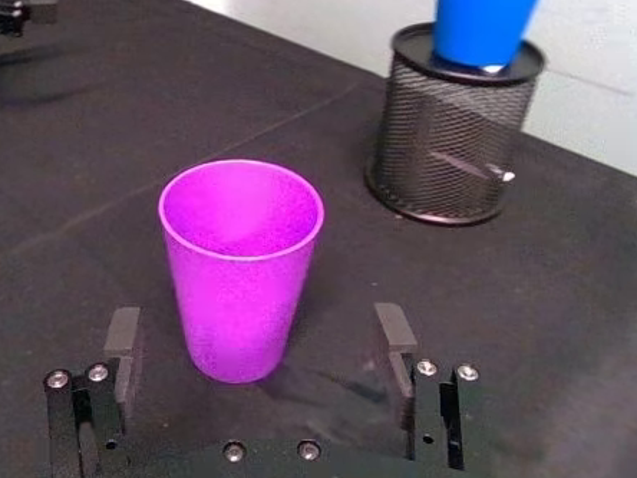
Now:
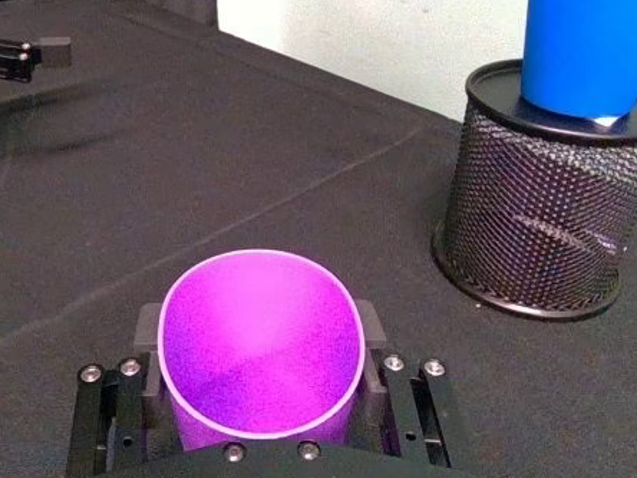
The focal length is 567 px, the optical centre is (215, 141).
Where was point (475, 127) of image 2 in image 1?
[398, 73]
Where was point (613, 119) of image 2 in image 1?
[498, 68]
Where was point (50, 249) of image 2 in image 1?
[45, 181]
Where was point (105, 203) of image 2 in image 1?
[88, 144]
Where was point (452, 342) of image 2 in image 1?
[378, 242]
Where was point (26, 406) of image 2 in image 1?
[43, 295]
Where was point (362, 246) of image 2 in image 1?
[308, 176]
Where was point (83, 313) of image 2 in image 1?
[81, 228]
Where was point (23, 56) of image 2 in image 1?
[16, 13]
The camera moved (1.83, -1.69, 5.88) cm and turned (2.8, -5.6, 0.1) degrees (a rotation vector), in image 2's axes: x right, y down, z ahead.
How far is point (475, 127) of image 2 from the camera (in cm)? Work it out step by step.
In image 1: (398, 73)
Lens distortion: small
With the camera's turn undone = (398, 73) rotated by (-2.8, 5.6, -0.1) degrees = (460, 99)
Disparity in y = 99 − 127 = -28 px
Pixels from centre = 99 − 141 = -42 px
Depth = (focal length × move down − pixels from centre × move ahead) / disparity = (567 × (-1.69) − (-42) × 5.88) / (-28) = (-958.23 − (-246.96)) / (-28) = -711.27 / (-28) = 25.4 cm
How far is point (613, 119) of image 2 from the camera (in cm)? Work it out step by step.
In image 1: (498, 68)
Lens distortion: small
With the camera's turn undone = (498, 68) rotated by (-2.8, 5.6, -0.1) degrees = (569, 92)
Disparity in x = 569 − 613 = -44 px
Pixels from centre = 569 − 215 = 354 px
Depth = (focal length × move right − pixels from centre × move ahead) / disparity = (567 × 1.83 − 354 × 5.88) / (-44) = (1037.61 − 2081.52) / (-44) = -1043.91 / (-44) = 23.7 cm
